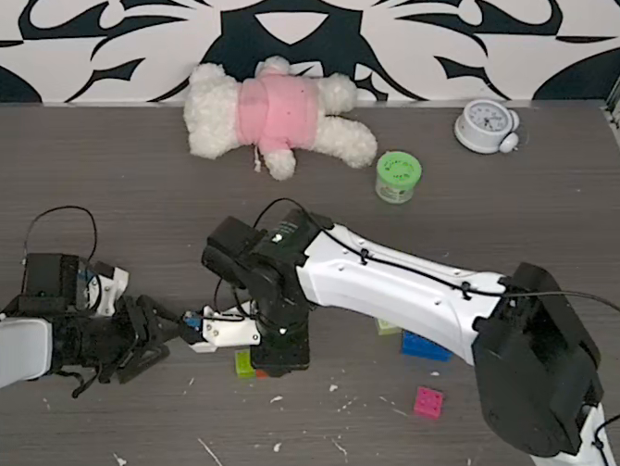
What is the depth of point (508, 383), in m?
0.512
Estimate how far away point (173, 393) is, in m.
0.934
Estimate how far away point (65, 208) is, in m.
0.810
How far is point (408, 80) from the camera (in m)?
1.236
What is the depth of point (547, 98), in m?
1.273
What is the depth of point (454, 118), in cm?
120.4
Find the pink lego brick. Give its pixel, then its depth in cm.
(427, 402), 87.9 cm
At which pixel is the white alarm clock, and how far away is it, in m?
(486, 126), 1.160 m
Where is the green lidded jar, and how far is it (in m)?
(397, 172), 1.079 m
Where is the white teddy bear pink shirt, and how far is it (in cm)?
(274, 112), 109.8 cm
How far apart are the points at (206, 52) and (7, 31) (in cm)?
32.8
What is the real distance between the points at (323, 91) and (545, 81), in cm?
41.1
